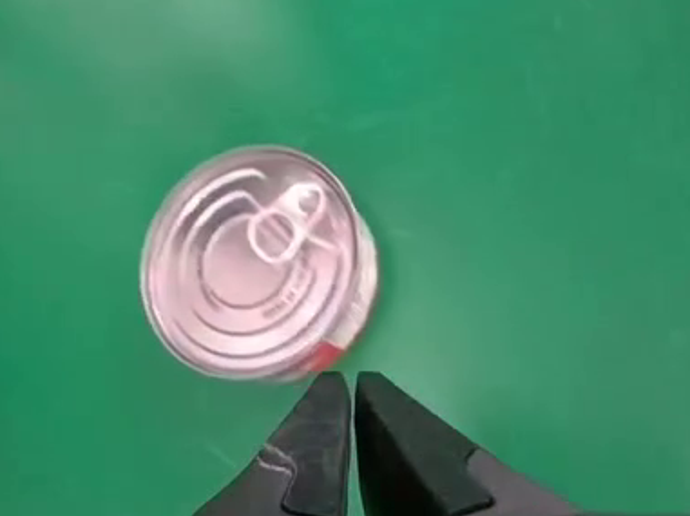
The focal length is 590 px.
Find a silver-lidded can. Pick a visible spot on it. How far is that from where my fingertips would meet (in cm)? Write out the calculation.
Where the fingertips would meet: at (362, 401), depth: about 10.9 cm
Silver-lidded can: at (261, 277), depth: about 20.8 cm
Forward = object depth - fingertip depth = 20.8 - 10.9 = 9.9 cm
Right of the fingertips: about -2.6 cm
Down from the fingertips: about -2.7 cm
Distance = sqrt(forward^2 + right^2 + down^2) = sqrt(9.9^2 + (-2.6)^2 + (-2.7)^2) = 10.6 cm
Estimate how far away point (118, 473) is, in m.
0.247
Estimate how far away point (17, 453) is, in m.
0.267
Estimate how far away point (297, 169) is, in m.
0.211
